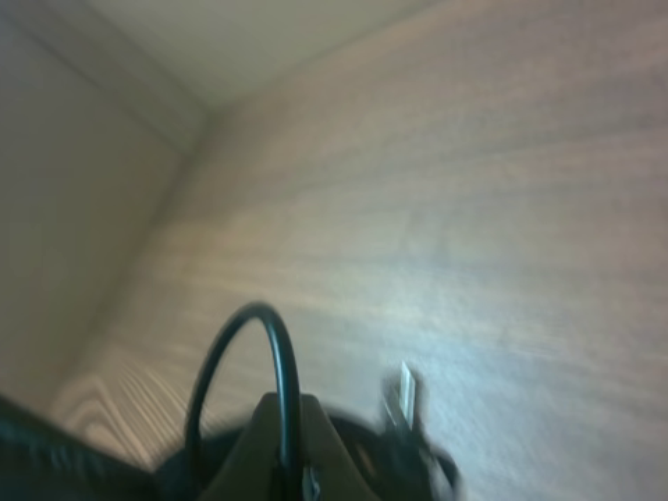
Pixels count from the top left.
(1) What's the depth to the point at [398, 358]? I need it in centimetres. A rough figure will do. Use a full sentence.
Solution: The point at [398, 358] appears at a camera distance of 32 cm.
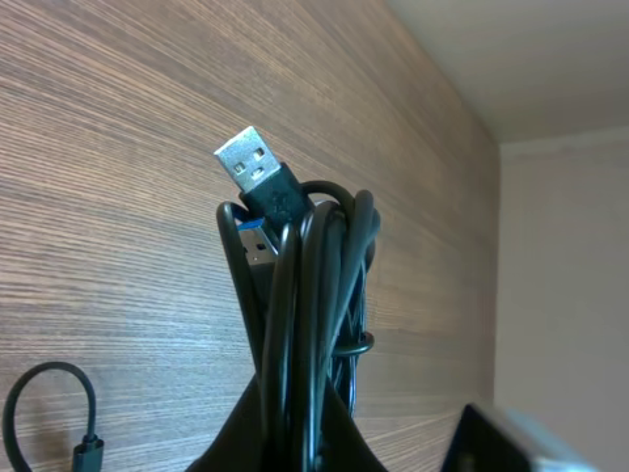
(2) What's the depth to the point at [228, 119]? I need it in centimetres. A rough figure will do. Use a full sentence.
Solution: The point at [228, 119] appears at a camera distance of 32 cm.
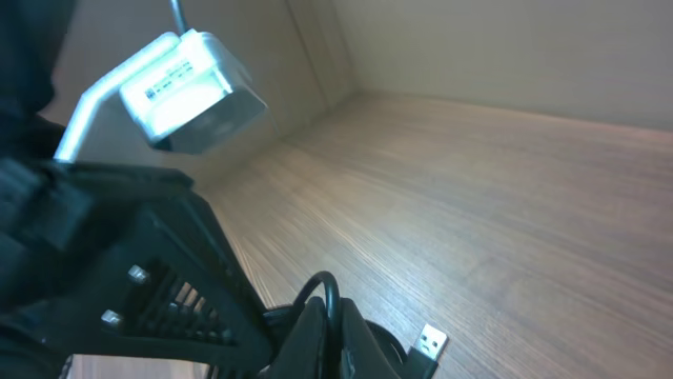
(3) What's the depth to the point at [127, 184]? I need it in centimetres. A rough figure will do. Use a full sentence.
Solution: The point at [127, 184] appears at a camera distance of 13 cm.
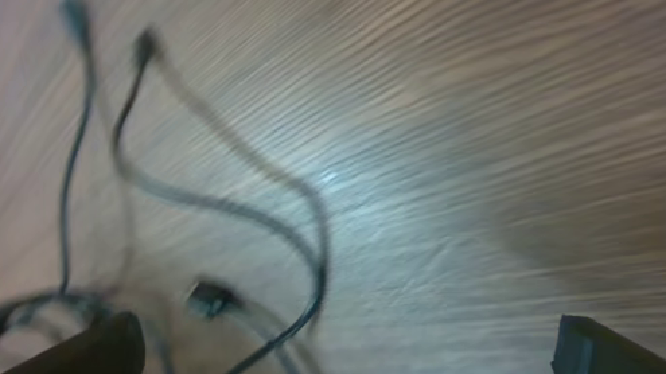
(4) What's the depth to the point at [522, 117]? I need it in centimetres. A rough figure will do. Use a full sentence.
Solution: The point at [522, 117] appears at a camera distance of 12 cm.
